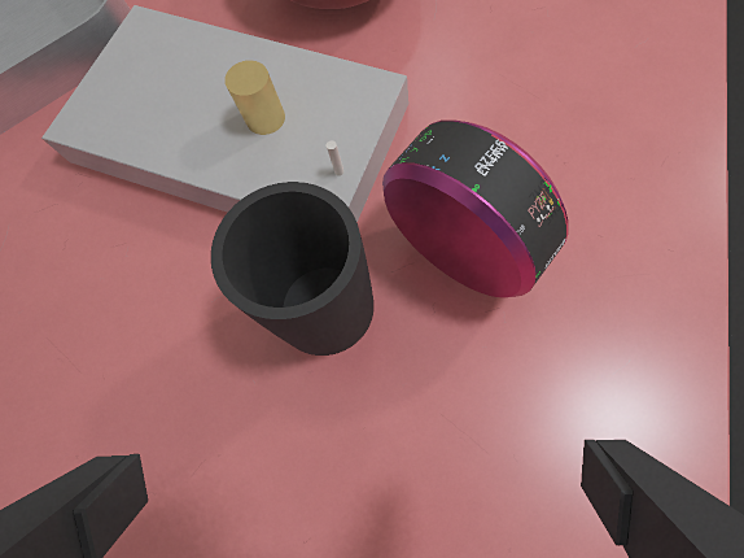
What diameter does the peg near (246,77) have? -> 0.02 metres
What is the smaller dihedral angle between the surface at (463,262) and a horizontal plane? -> 90 degrees
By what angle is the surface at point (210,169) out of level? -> 0 degrees
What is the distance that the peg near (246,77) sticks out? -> 0.03 metres
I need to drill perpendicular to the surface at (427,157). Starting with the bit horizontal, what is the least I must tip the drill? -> 62 degrees
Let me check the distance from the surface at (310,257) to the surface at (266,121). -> 0.08 metres
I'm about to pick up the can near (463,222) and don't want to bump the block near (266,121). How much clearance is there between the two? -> 0.02 metres
